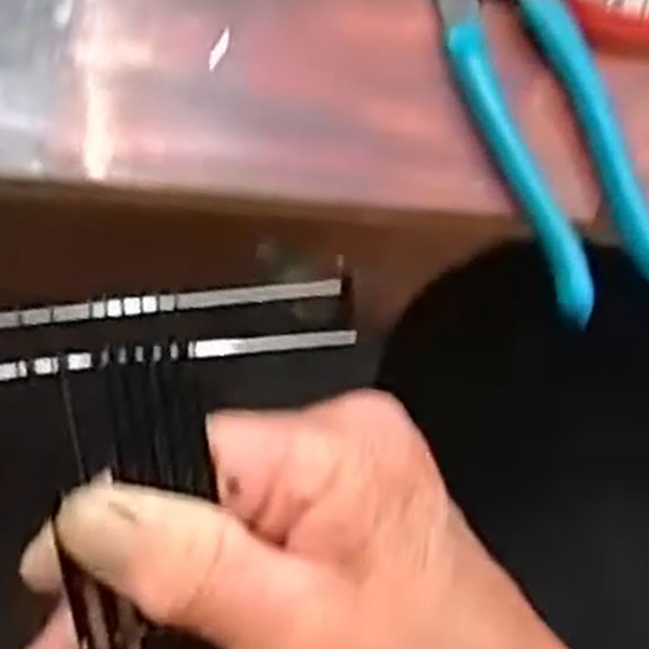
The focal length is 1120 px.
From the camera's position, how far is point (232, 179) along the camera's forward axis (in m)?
0.351

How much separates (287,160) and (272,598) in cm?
16.5

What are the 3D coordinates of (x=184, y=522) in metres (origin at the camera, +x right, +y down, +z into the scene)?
(-0.030, 0.042, 0.239)

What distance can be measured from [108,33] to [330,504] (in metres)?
0.194

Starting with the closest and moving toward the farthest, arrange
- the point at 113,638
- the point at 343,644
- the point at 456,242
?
the point at 343,644, the point at 113,638, the point at 456,242

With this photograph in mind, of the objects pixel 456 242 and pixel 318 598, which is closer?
pixel 318 598

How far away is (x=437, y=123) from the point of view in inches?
13.87

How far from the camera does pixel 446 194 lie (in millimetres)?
344

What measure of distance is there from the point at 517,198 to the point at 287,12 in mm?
101

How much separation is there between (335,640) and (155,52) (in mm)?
211

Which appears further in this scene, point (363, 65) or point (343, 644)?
point (363, 65)

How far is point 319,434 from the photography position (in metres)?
0.241

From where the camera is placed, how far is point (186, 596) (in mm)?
231

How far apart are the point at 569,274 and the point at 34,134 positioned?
0.168 metres

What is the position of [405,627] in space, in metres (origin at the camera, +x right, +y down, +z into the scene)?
(0.016, 0.061, 0.225)

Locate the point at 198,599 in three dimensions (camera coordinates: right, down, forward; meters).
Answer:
(-0.026, 0.057, 0.230)

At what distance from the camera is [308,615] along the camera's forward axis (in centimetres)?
22.5

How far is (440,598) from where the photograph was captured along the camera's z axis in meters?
0.230

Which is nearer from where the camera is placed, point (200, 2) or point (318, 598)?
point (318, 598)

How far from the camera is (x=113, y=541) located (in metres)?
0.236

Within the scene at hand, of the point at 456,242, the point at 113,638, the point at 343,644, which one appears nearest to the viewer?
the point at 343,644

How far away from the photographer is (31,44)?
1.166 ft

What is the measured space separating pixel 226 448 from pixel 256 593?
0.033 meters
